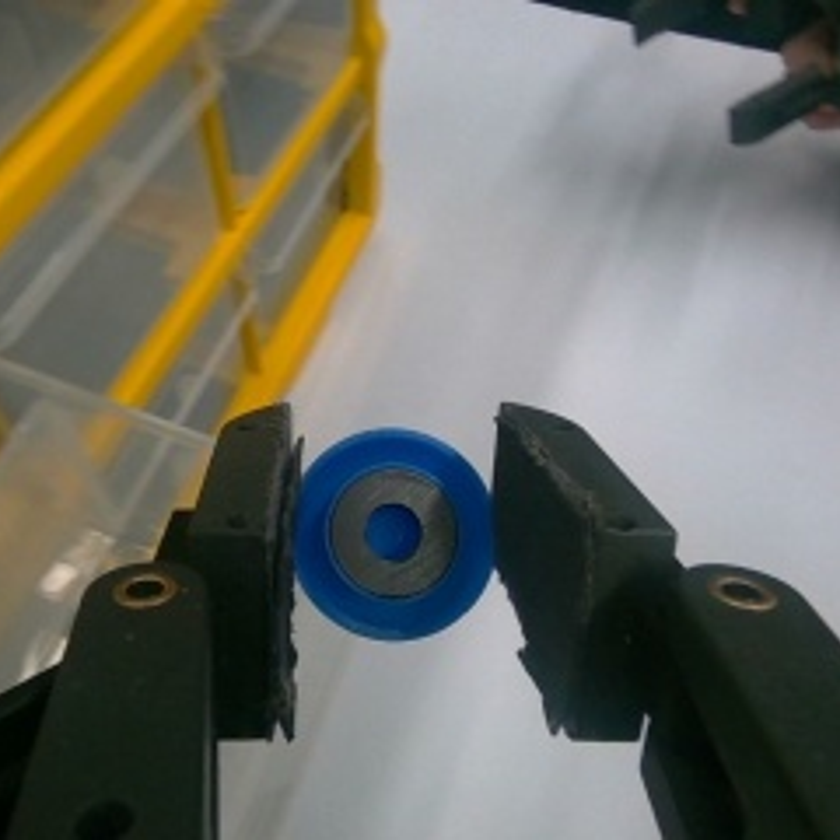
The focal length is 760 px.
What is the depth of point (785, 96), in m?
0.347
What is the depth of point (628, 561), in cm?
7.3
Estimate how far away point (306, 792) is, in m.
0.299
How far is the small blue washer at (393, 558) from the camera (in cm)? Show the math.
Physical size ≈ 2.4 cm
Opposite edges: (393, 428), (393, 638)
Size in the image = 638 - 428 = 210 px
Distance from the camera = focal length × physical size / size in the image = 760 × 2.4 / 210 = 8.7 cm
